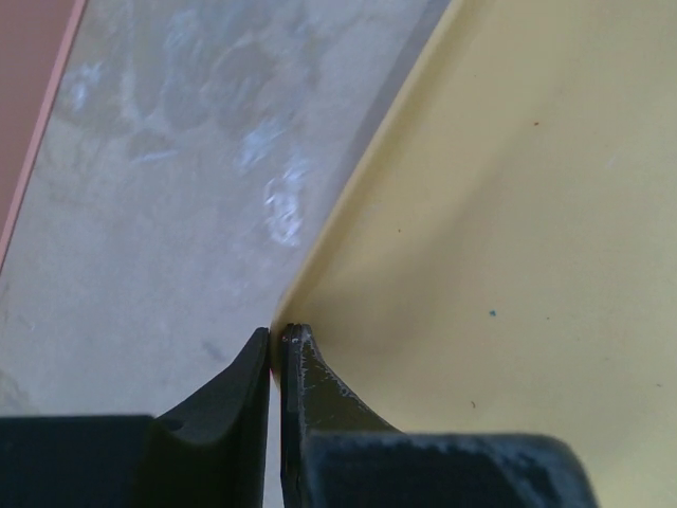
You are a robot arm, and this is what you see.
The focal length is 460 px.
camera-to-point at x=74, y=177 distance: 16.6 centimetres
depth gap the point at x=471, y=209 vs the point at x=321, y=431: 5.8 centimetres
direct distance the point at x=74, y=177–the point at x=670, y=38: 18.7 centimetres
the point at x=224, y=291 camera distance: 16.0 centimetres
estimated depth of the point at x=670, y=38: 11.1 centimetres
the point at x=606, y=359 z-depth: 13.1 centimetres
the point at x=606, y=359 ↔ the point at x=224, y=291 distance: 12.0 centimetres
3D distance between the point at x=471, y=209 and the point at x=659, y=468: 9.2 centimetres
